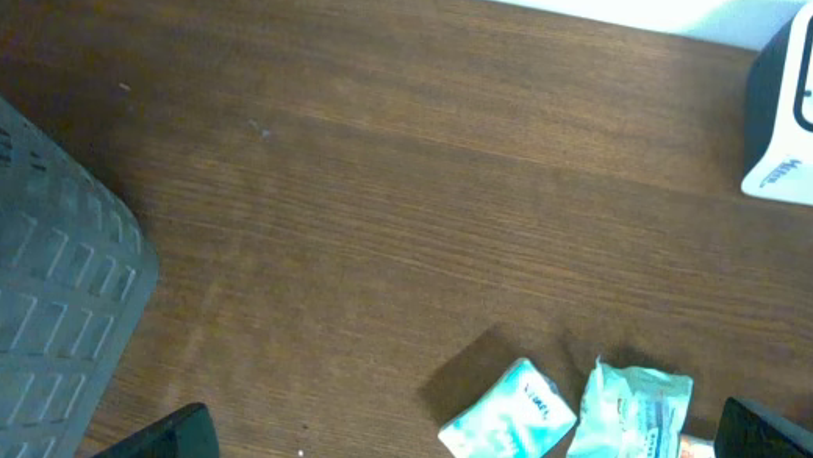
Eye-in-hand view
[request] Please say distance from gripper finger tip until the packet located at (508, 429). In cm, please.
[reply] Around 23.6 cm.
